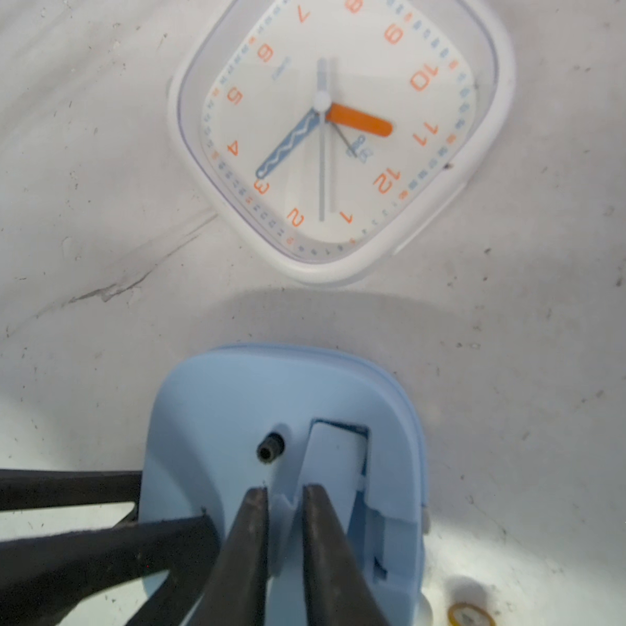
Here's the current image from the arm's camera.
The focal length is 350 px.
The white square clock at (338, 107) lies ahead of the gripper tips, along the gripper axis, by 6 centimetres.
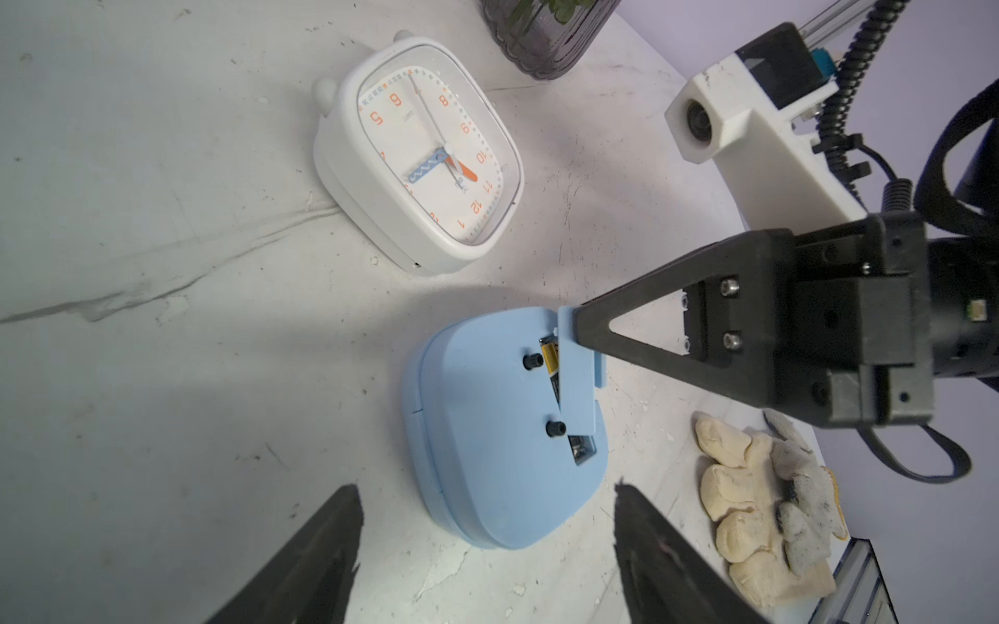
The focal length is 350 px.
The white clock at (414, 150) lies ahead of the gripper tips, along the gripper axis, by 11 centimetres.
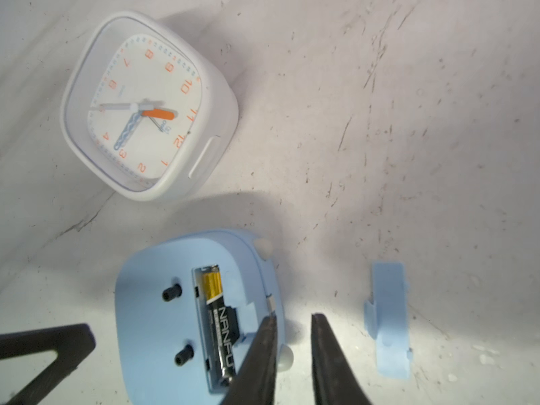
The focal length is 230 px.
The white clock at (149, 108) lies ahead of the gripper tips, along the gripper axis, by 8 centimetres.
